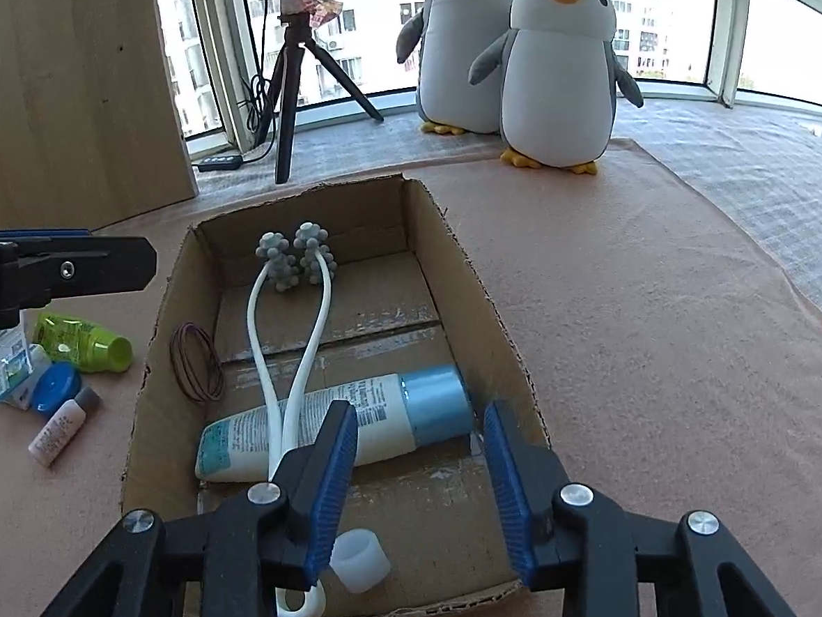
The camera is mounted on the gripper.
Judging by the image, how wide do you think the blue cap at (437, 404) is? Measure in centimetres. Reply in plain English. The width of the blue cap at (437, 404) is 2.9 cm.
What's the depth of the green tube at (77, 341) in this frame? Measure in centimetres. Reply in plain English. Relative to the camera, the green tube at (77, 341) sits at a depth of 26.6 cm.
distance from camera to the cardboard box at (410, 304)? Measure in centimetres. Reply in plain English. The cardboard box at (410, 304) sits 28.4 cm from the camera.
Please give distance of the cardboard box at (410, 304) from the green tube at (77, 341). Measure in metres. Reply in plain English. The cardboard box at (410, 304) and the green tube at (77, 341) sit about 0.272 m from each other.
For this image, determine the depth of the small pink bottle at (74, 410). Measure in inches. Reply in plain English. The z-distance from the camera to the small pink bottle at (74, 410) is 8.7 in.
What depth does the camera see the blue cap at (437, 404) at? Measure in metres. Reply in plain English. The range from the camera to the blue cap at (437, 404) is 0.194 m.
